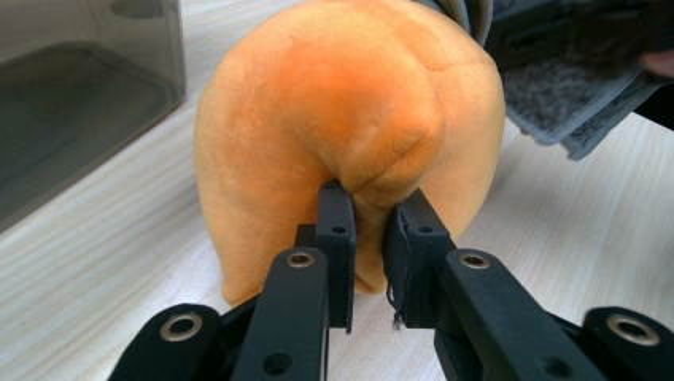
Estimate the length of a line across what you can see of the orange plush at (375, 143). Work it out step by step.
Actual size ≈ 9.7 cm
Edges: (196, 159), (500, 133)
Size in pixels = √((500 − 196)² + (159 − 133)²) = 305 px
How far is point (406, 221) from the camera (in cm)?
8.2
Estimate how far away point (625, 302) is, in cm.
19.1
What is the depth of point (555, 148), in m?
0.272
